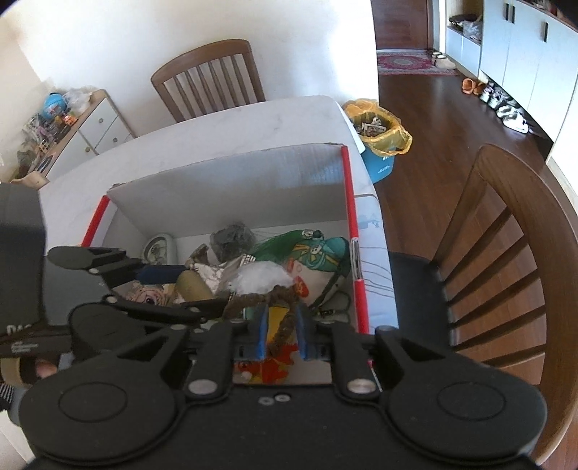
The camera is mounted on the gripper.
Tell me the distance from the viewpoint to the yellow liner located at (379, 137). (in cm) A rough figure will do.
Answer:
103 cm
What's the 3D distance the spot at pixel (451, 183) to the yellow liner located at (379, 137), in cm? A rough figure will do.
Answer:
52 cm
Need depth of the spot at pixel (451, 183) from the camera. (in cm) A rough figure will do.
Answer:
118 cm
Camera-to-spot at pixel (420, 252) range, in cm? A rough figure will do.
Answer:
104 cm
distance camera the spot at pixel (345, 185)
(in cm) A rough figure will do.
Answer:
20 cm
